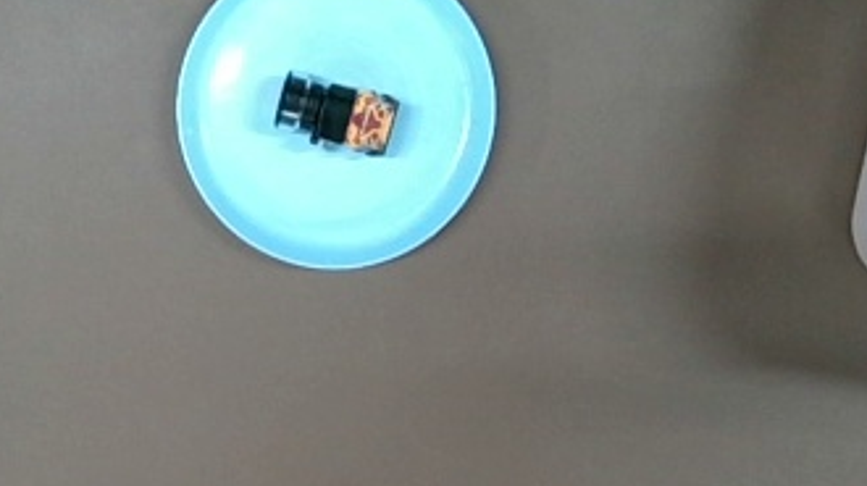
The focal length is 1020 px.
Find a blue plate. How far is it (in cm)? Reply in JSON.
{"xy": [337, 11], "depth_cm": 59.6}
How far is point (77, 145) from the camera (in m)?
0.621
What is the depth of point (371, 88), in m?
0.604
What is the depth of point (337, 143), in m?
0.586
